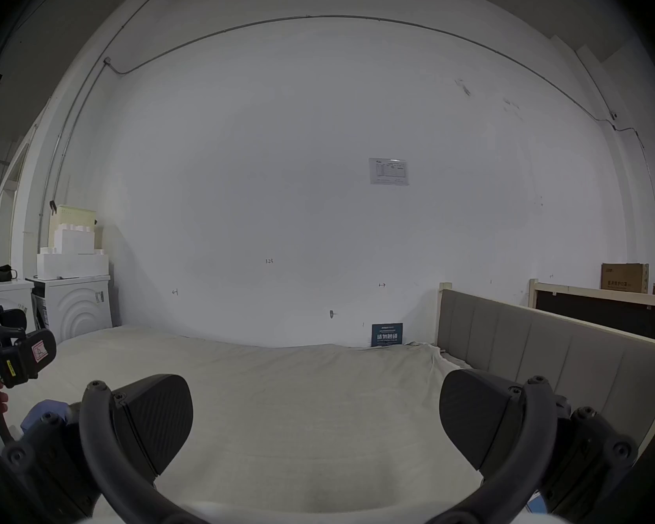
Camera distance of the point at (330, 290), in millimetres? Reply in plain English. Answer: Close to 1175 mm.
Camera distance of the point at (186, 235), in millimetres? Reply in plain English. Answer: Close to 1185 mm.
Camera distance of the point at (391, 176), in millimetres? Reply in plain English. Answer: Close to 1171 mm.
